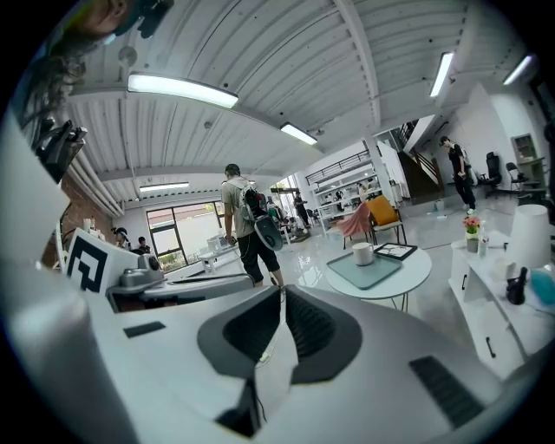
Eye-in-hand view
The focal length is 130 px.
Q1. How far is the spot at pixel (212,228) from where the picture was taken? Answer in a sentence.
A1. In camera coordinates, the spot at pixel (212,228) has a depth of 4.58 m.

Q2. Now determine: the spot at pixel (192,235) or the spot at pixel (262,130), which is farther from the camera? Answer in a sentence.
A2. Between the spot at pixel (192,235) and the spot at pixel (262,130), the more distant from the lens is the spot at pixel (192,235).

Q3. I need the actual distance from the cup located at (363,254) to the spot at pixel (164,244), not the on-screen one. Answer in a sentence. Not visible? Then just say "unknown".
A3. A string stretched from the cup located at (363,254) to the spot at pixel (164,244) would measure 5.27 m.

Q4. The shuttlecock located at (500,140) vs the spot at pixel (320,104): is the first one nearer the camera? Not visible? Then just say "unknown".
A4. unknown

